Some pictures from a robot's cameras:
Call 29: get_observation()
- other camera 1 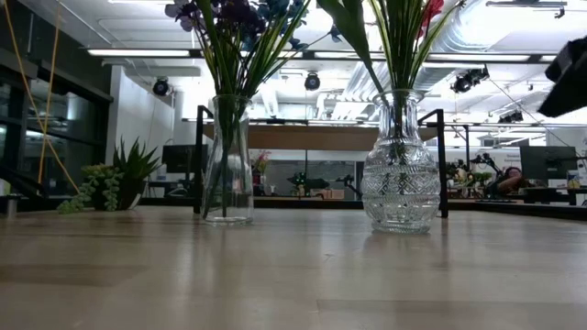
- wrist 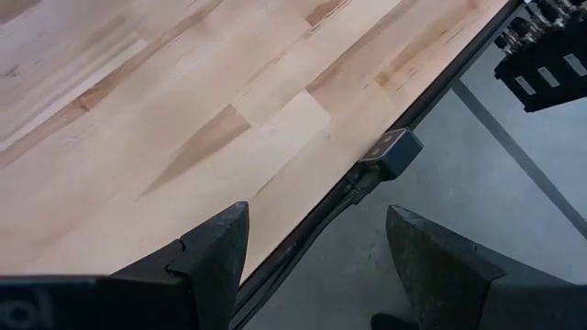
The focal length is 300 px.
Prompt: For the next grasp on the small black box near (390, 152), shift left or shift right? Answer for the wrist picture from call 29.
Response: right

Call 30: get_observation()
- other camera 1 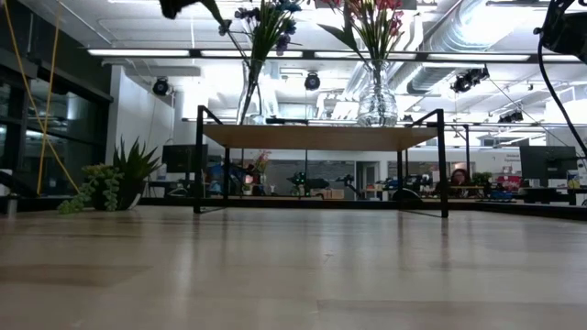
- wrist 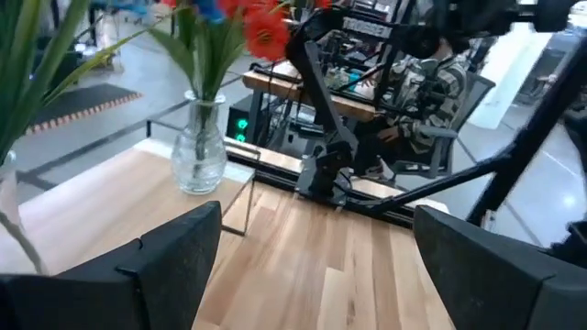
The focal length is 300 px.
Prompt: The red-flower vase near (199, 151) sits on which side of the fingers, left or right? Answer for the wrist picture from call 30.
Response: left

